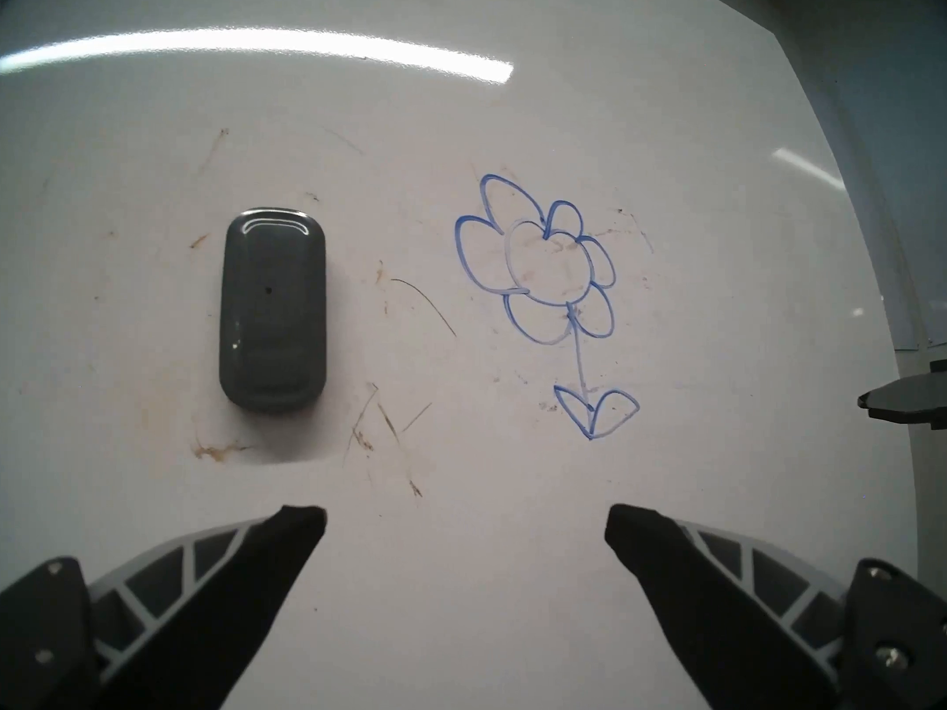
1. The whiteboard at x=465, y=669 stays where it is. Does the flower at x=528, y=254 need to move up or down in the image to get there?
down
2. Does the flower have a width smaller than 100 millimeters? (yes/no)
no
